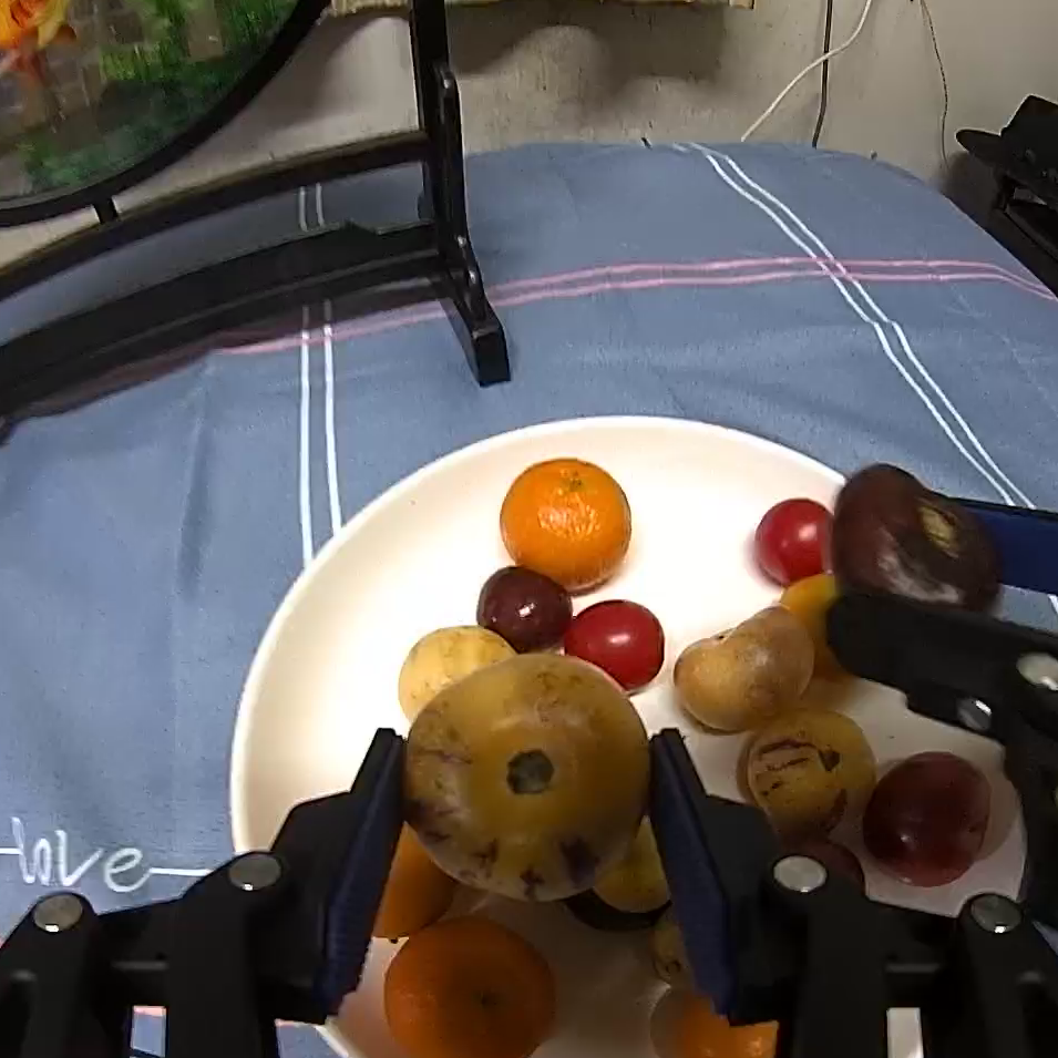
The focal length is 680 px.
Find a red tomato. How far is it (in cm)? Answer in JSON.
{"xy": [619, 639], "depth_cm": 20.7}
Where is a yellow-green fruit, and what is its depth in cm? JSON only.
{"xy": [526, 759], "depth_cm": 10.8}
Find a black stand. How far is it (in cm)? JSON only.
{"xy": [330, 259], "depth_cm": 31.9}
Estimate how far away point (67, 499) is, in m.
0.286
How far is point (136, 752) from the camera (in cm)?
21.6
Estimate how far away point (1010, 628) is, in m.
0.086
